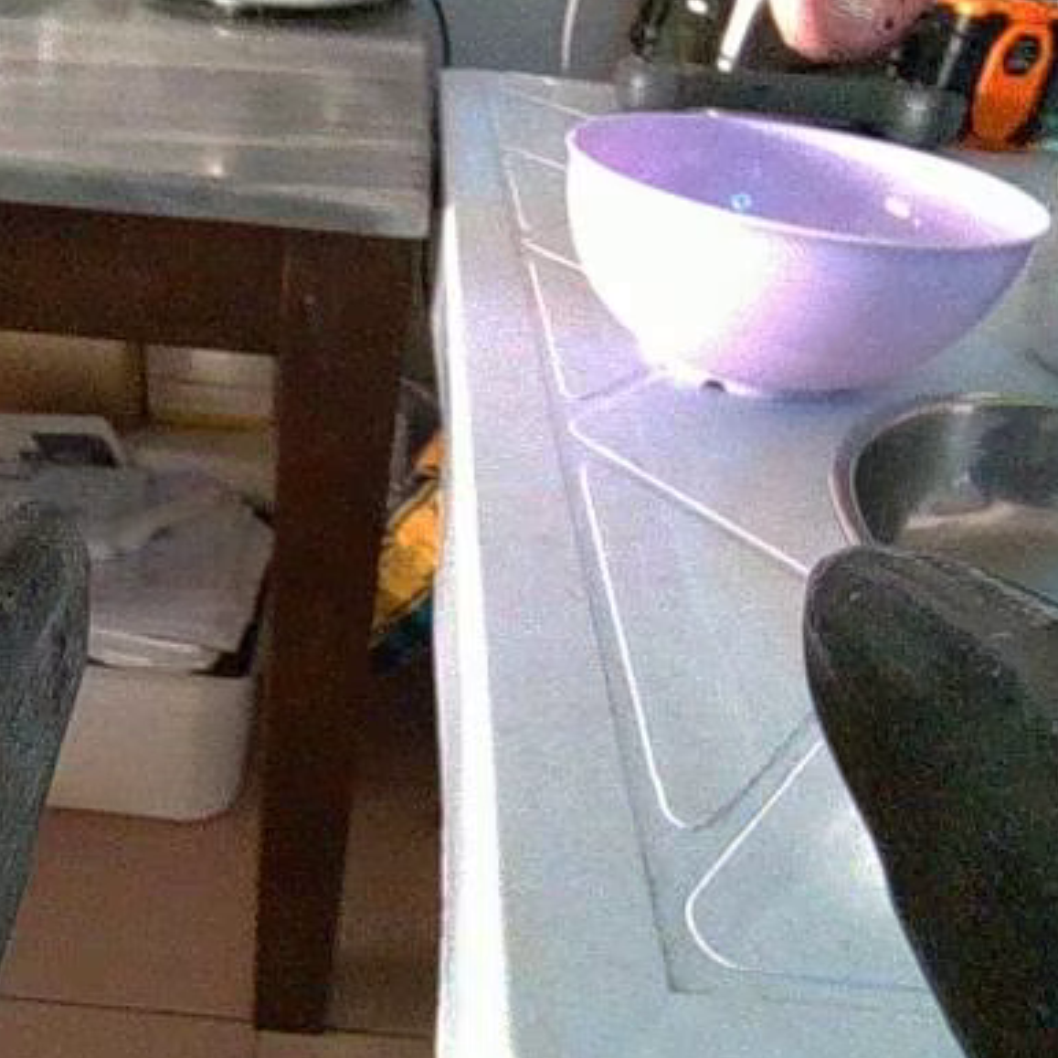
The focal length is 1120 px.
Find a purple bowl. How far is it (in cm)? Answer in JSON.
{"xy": [801, 239], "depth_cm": 28.4}
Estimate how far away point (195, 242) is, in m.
0.508
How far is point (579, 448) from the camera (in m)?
0.312
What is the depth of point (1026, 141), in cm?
69.4
